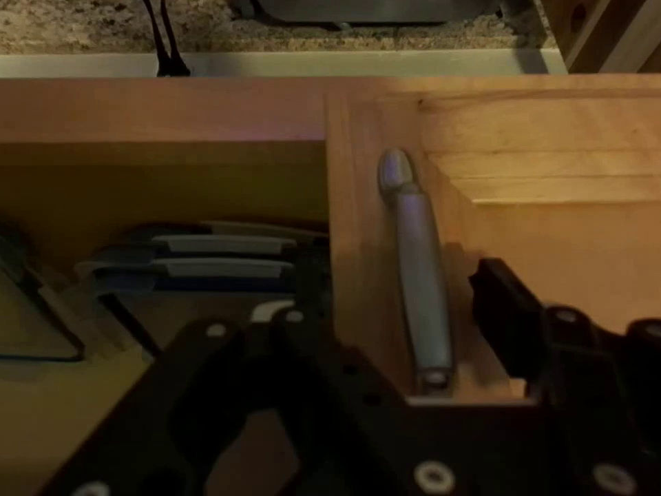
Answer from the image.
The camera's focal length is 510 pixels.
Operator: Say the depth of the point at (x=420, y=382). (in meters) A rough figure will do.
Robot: Maybe 0.15 meters.
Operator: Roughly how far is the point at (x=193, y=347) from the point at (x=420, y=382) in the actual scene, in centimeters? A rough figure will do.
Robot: The distance is about 7 centimeters.
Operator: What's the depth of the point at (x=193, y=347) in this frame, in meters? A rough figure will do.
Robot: 0.11 meters, roughly.
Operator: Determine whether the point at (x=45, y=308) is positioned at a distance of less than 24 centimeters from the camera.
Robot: nope
